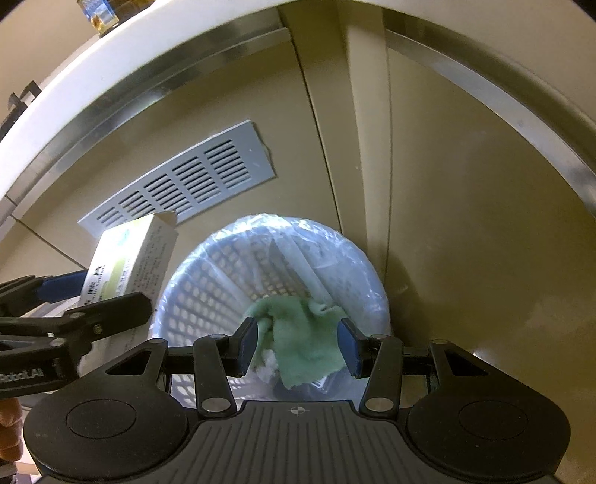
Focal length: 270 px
Prompt: Out of the box at pixel [130, 260] and pixel [338, 374], which is closer in? Answer in JSON.
Response: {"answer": "box at pixel [130, 260]"}

Prompt: Does the green cloth at pixel [301, 346] appear closer to the camera than pixel [302, 162] in this picture? Answer in JSON.
Response: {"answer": false}

Prompt: Work out how far the basket at pixel [209, 293] is from the camera's viewpoint. [inches] Answer in JSON.
Response: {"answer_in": 12.9}

Prompt: Which of pixel [491, 278] and pixel [512, 141] is at the front, depth-wise? Answer in JSON.
Response: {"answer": "pixel [512, 141]"}

